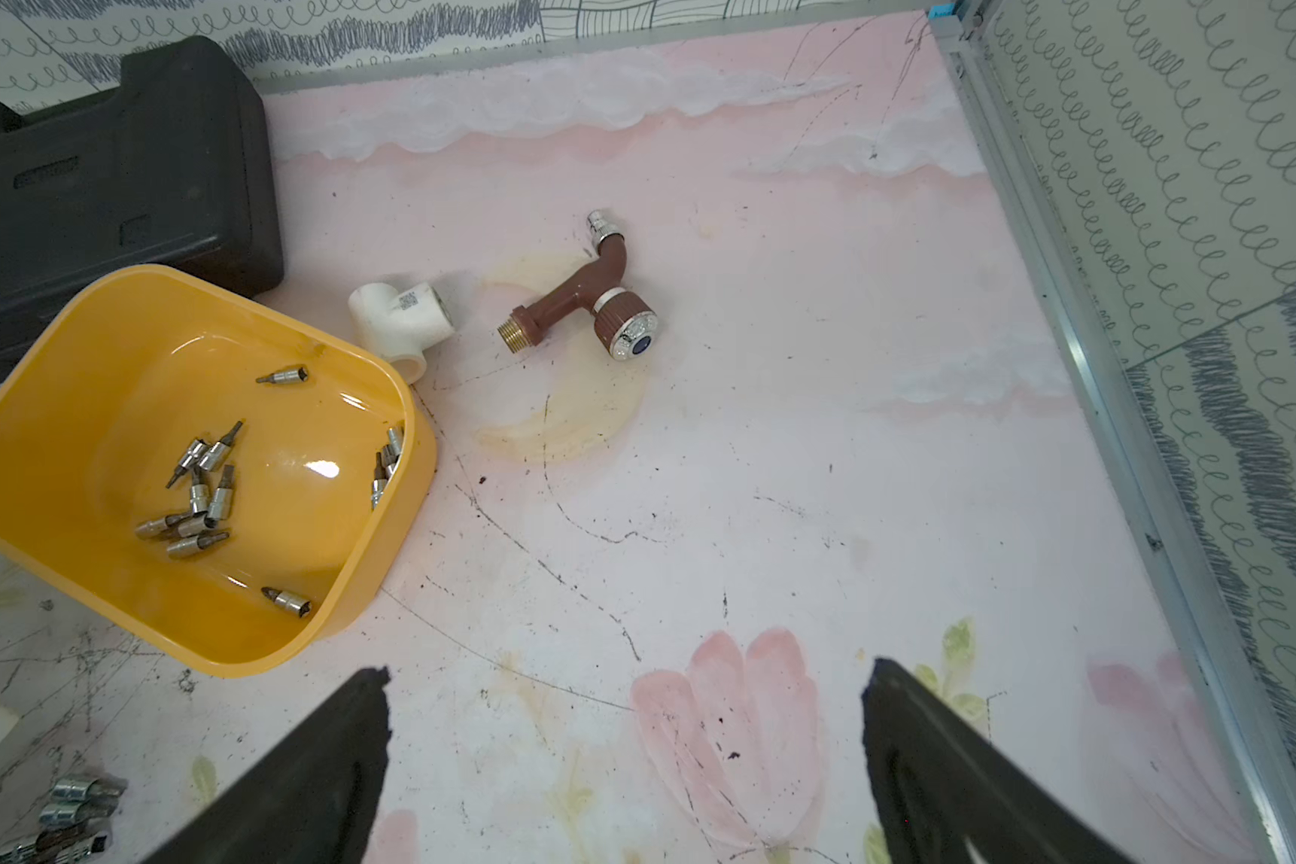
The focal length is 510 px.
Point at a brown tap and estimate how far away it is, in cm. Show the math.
Position in the image: (594, 291)
Endpoints: (559, 284), (643, 351)
Apparent size = √((643 − 559)² + (351 − 284)²) = 107 px
Actual size ≈ 7.3 cm
Distance from the camera = focal length × actual size ÷ apparent size = 510 × 7.3 ÷ 107 = 34.8 cm
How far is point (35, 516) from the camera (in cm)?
29.3
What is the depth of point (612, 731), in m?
0.282
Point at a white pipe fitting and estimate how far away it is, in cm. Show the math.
Position in the image: (403, 323)
Endpoints: (360, 287), (432, 345)
Apparent size = √((432 − 360)² + (345 − 287)²) = 92 px
Actual size ≈ 5.9 cm
Distance from the camera = focal length × actual size ÷ apparent size = 510 × 5.9 ÷ 92 = 32.7 cm
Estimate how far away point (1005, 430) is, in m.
0.323
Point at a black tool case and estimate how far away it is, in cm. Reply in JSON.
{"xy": [97, 184], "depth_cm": 33.5}
